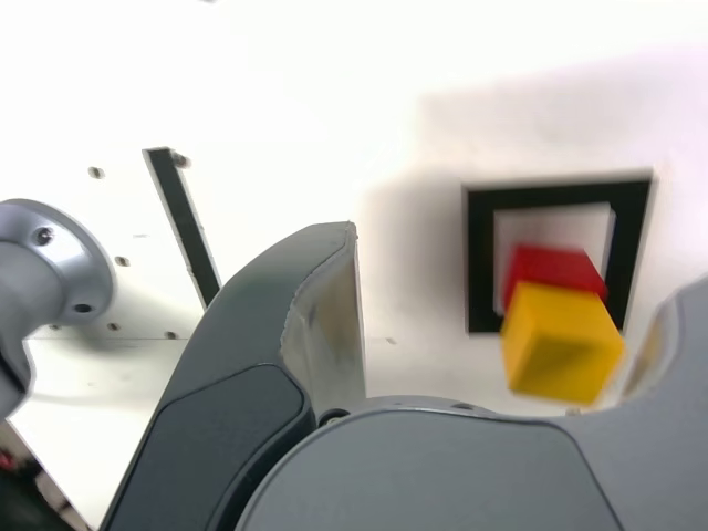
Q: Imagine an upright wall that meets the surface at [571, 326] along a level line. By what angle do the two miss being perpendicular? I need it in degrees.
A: 89
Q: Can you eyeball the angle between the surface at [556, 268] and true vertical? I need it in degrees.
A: 1
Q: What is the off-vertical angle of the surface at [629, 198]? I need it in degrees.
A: 90
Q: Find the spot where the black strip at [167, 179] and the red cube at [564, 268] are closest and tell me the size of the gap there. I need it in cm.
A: 19.2
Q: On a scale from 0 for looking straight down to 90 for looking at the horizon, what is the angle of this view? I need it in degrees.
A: 32
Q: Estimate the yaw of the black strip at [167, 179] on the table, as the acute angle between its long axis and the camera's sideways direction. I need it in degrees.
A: 80
